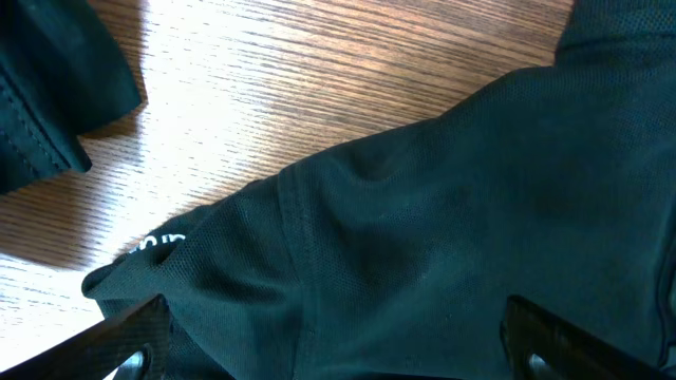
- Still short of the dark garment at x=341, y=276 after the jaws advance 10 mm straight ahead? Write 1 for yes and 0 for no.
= 1
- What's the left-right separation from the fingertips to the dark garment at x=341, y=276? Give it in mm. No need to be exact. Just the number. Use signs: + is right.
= 2
